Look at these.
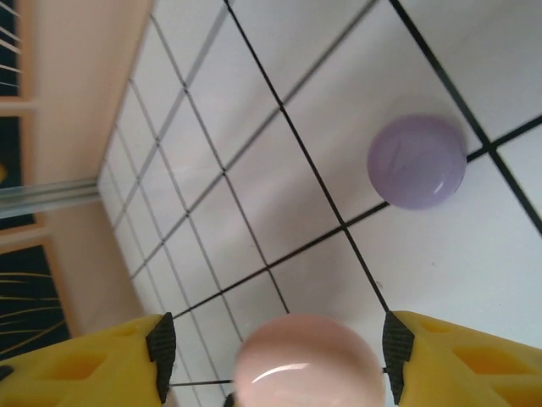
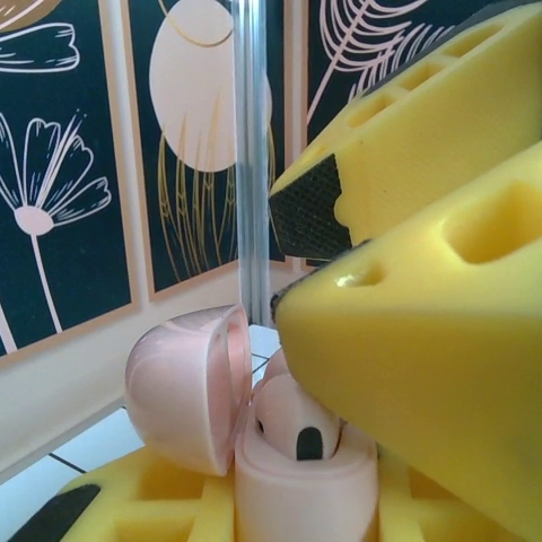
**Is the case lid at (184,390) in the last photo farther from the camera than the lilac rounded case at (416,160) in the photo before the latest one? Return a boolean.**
False

